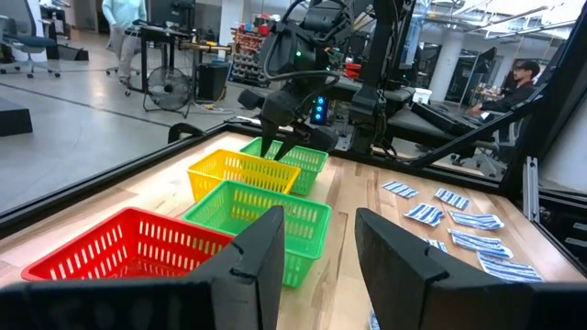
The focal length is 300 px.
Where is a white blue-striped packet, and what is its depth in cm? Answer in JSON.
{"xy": [396, 187], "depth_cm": 65.1}
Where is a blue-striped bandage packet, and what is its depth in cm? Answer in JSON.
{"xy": [512, 271], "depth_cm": 43.4}
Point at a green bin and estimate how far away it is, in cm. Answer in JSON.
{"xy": [237, 202], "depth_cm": 42.9}
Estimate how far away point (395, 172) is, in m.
0.735
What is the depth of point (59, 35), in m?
4.105
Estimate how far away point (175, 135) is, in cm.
71.1
